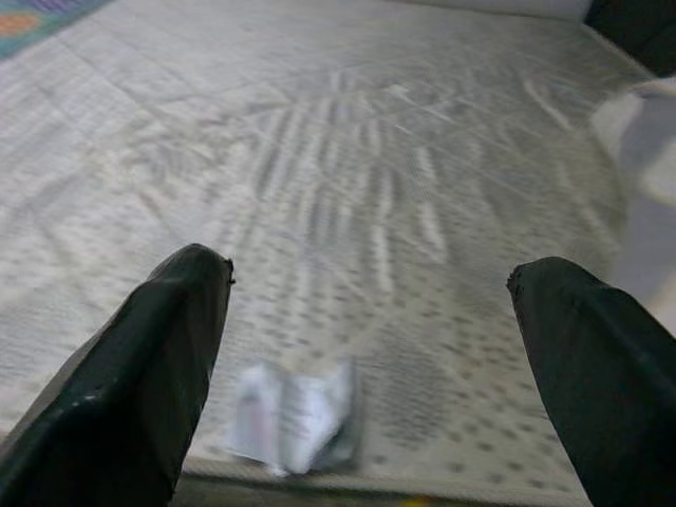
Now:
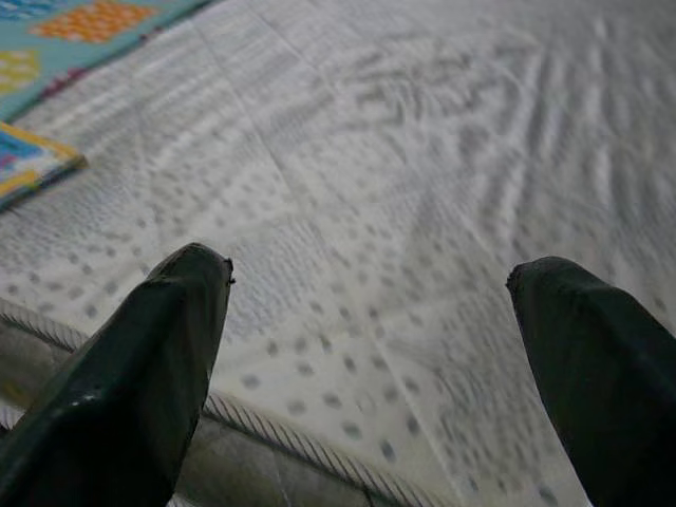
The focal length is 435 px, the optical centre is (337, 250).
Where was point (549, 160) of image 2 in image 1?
[271, 200]
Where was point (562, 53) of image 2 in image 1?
[301, 106]
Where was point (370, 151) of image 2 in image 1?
[130, 212]
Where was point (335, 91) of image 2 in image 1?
[105, 159]
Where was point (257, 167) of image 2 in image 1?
[27, 241]
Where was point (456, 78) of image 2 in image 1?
[213, 137]
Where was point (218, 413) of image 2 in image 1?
out of view
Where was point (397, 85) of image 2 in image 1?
[162, 147]
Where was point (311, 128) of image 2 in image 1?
[79, 197]
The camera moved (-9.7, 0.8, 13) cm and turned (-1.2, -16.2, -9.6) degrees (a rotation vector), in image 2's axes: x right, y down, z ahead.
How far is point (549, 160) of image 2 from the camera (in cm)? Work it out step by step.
Same point in image 1: (271, 200)
Lens distortion: small
Corrected for the turn = (271, 200) rotated by (1.2, 16.2, 9.6) degrees = (404, 191)
Disparity in x = 404 - 549 = -145 px
Pixels from centre = 404 - 337 = 67 px
Depth = (focal length * move right - pixels from centre * move ahead) / disparity = (435 * (-9.7) - 67 * 13) / (-145) = (-4219.5 - 871) / (-145) = -5090.5 / (-145) = 35.1 cm
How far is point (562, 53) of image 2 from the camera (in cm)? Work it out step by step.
Same point in image 1: (301, 106)
Lens distortion: small
Corrected for the turn = (301, 106) rotated by (1.2, 16.2, 9.6) degrees = (451, 98)
Disparity in x = 451 - 562 = -111 px
Pixels from centre = 451 - 337 = 114 px
Depth = (focal length * move right - pixels from centre * move ahead) / disparity = (435 * (-9.7) - 114 * 13) / (-111) = (-4219.5 - 1482) / (-111) = -5701.5 / (-111) = 51.4 cm
